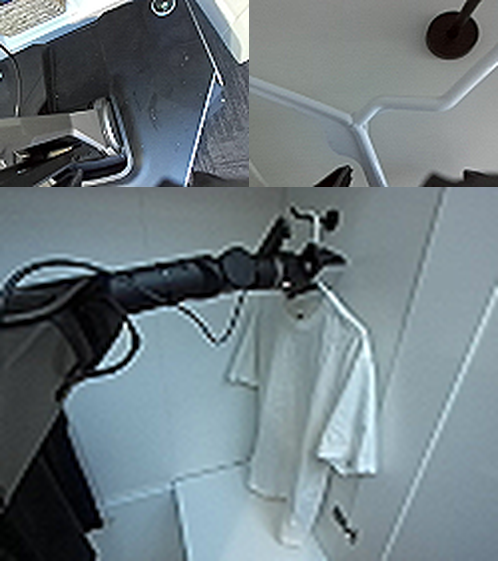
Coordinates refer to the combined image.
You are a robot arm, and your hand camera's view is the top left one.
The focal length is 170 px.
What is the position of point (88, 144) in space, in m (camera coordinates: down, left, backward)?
(0.085, 0.060, -0.286)

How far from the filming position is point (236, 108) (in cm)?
62.3

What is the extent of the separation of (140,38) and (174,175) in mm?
318

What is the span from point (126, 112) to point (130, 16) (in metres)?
0.25

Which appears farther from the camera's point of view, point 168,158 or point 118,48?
point 118,48

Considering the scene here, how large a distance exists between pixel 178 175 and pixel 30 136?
0.987 ft

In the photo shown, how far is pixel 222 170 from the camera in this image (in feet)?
2.02

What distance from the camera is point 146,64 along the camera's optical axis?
41.9cm

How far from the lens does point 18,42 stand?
0.69 metres

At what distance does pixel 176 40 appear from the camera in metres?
0.41

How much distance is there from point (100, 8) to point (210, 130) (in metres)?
0.59

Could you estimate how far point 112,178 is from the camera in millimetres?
369

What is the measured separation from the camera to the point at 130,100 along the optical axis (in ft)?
1.35

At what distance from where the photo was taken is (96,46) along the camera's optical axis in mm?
486

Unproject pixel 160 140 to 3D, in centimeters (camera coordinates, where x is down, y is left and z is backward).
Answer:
(10.1, -7.6, -38.0)

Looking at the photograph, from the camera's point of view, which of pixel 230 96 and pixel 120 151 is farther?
pixel 230 96
